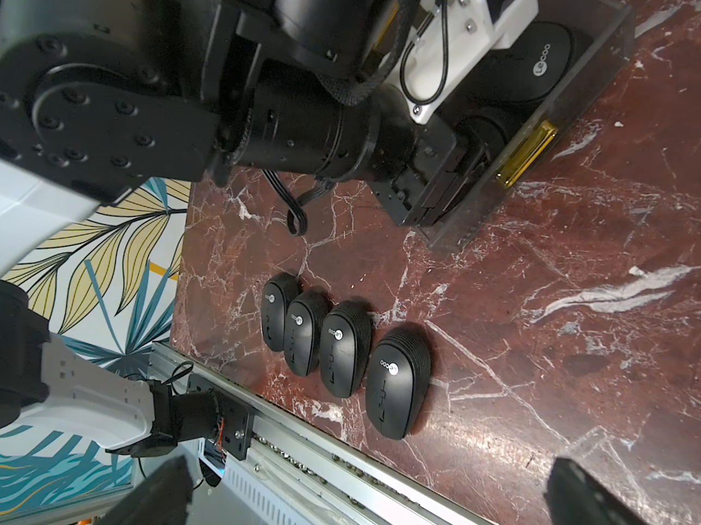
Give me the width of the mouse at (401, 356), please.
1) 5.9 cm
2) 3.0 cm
1)

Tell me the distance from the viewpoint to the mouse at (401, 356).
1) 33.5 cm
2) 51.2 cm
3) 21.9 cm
1)

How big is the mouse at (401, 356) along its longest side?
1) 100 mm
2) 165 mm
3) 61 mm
1)

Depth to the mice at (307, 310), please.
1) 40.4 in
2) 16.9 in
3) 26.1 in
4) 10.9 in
2)

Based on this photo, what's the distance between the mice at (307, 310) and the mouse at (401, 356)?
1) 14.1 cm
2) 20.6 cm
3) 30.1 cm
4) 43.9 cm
1)

